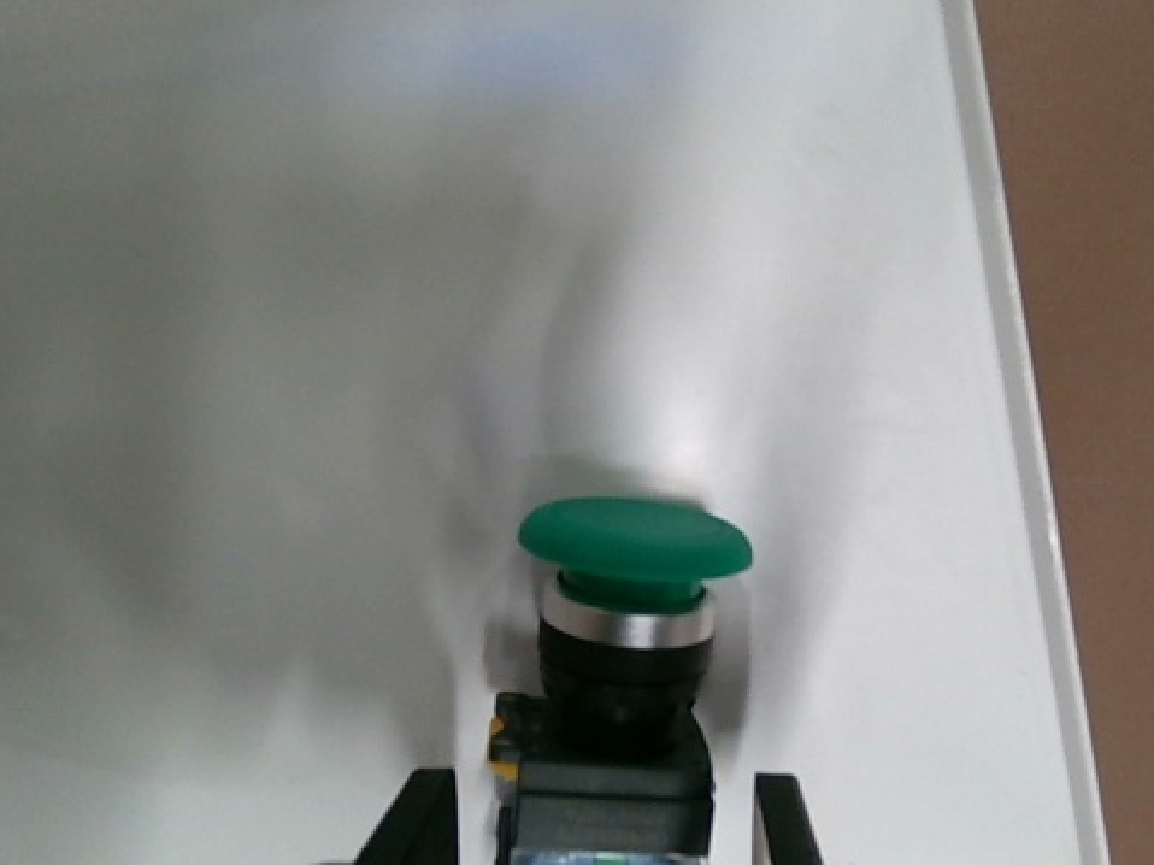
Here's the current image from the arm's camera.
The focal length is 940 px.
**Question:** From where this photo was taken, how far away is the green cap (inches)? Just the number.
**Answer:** 6.1

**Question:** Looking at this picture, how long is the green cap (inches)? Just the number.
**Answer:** 1.5

